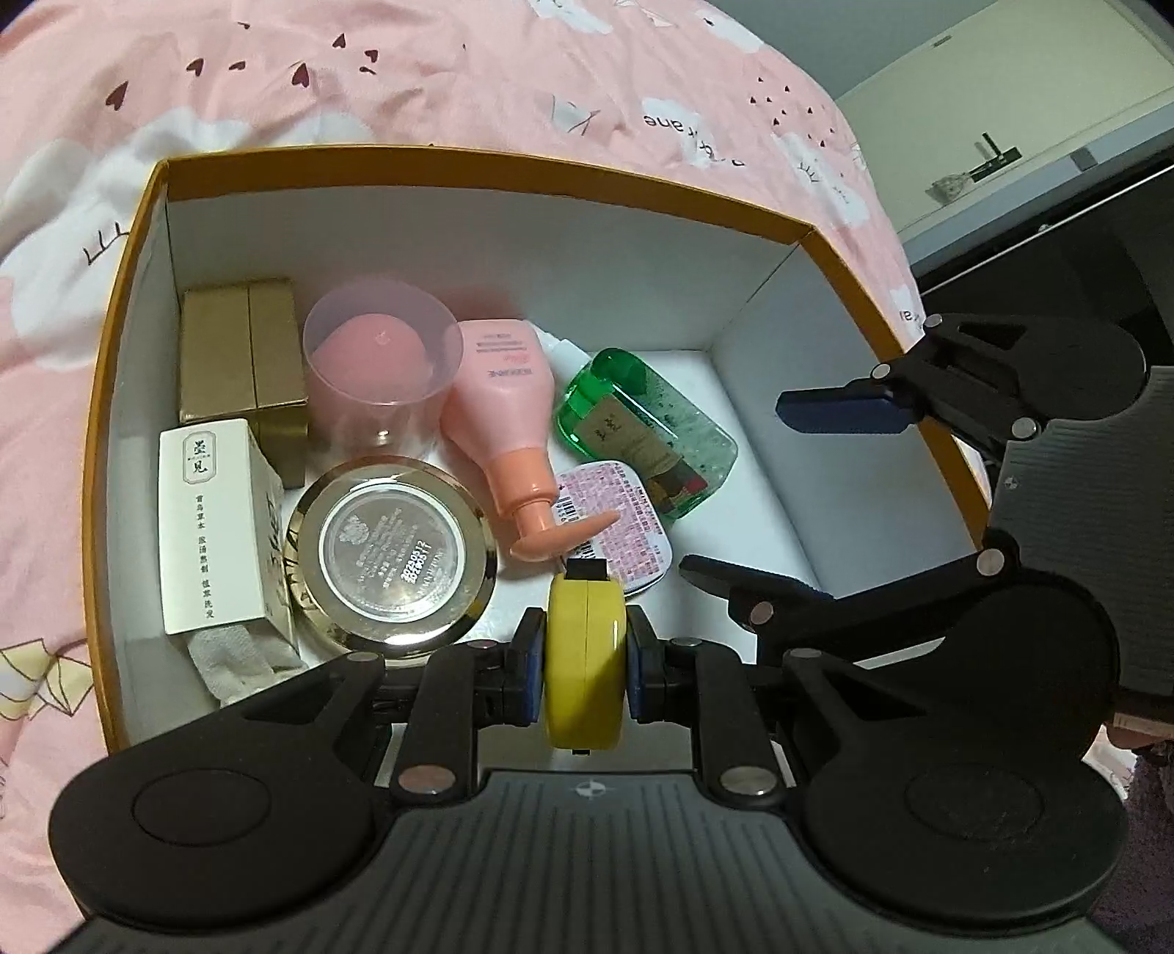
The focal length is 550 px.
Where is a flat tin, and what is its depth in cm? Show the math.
Location: (616, 531)
Edge pixels: (580, 464), (641, 593)
Size in pixels = √((641 − 580)² + (593 − 464)²) = 143 px
Physical size ≈ 6.1 cm
Depth = focal length × physical size ÷ size in pixels = 550 × 6.1 ÷ 143 = 23.5 cm
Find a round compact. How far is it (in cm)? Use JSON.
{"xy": [392, 561], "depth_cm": 17.4}
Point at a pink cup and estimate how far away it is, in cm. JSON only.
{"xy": [378, 367], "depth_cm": 18.2}
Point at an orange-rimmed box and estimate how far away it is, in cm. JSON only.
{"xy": [476, 155], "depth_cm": 15.8}
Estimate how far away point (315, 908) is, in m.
0.04
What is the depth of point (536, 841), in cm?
4.8
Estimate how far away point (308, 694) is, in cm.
7.8
